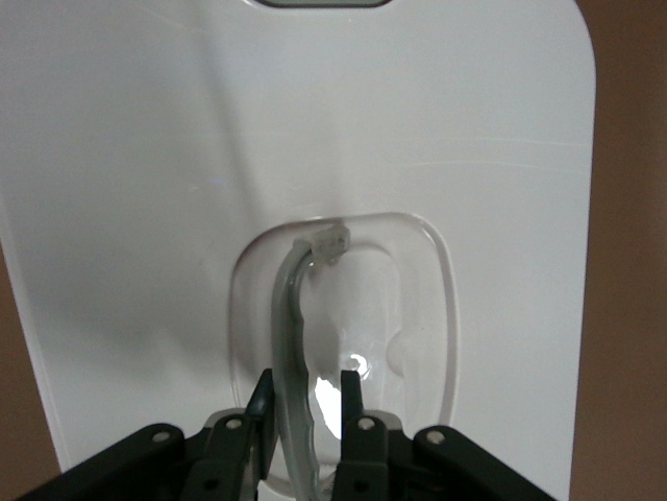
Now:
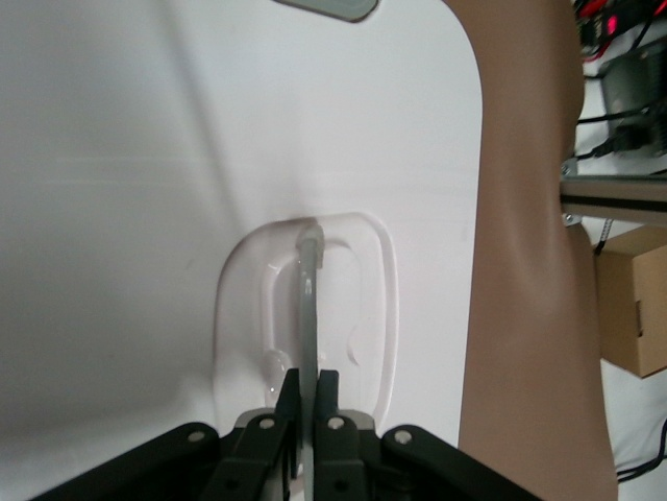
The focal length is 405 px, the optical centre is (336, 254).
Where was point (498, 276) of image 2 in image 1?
[642, 256]
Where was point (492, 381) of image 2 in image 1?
[616, 390]
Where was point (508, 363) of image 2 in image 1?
[637, 370]
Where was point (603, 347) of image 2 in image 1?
out of view
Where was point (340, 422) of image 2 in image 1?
on the gripper
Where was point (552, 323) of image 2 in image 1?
out of view
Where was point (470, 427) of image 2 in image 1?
[582, 446]
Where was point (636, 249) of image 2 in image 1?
out of view
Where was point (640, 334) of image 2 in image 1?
out of view
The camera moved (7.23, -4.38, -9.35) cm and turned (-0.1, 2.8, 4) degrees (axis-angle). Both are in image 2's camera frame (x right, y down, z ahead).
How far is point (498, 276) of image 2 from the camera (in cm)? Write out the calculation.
Match in image 1: (642, 256)
Lens distortion: small
With the camera's turn undone = (642, 256) rotated by (0.1, -2.8, -4) degrees = (611, 235)
Shift in x = 611 - 498 = 113 px
Pixels from centre = 611 - 336 = 275 px
Depth = (focal length * move right - pixels from centre * move ahead) / shift = (405 * 7.23 - 275 * (-9.35)) / 113 = (2928.15 - (-2571.25)) / 113 = 5499.4 / 113 = 48.7 cm
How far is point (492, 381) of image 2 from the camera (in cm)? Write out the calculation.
Match in image 1: (616, 390)
Lens distortion: small
With the camera's turn undone = (616, 390) rotated by (0.1, -2.8, -4) degrees = (596, 366)
Shift in x = 596 - 492 = 104 px
Pixels from centre = 596 - 336 = 260 px
Depth = (focal length * move right - pixels from centre * move ahead) / shift = (405 * 7.23 - 260 * (-9.35)) / 104 = (2928.15 - (-2431)) / 104 = 5359.15 / 104 = 51.5 cm
